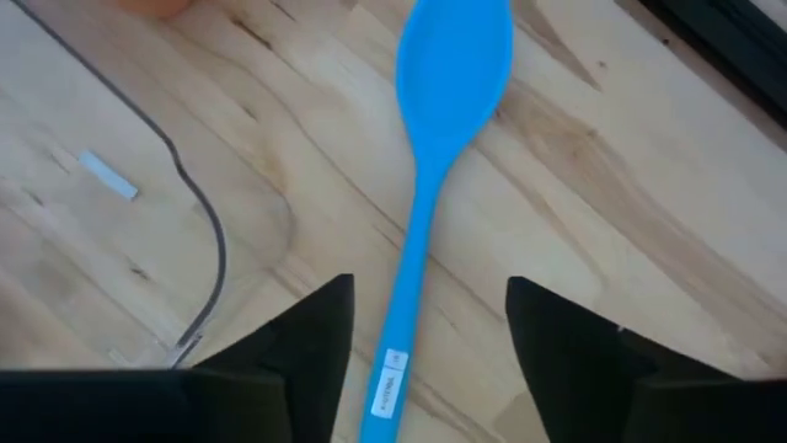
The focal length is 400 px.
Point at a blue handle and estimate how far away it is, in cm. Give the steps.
Location: (386, 391)
Endpoints: (388, 305), (418, 311)
Size in pixels = sqrt((418 - 388)^2 + (311 - 305)^2) = 31 px
Actual size: about 1.7 cm
Distance = focal length * actual size / size in pixels = 400 * 1.7 / 31 = 21.9 cm
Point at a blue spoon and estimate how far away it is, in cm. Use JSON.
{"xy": [458, 38], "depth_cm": 20.6}
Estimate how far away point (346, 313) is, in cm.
9.6
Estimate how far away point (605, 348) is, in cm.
6.5
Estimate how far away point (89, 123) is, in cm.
23.7
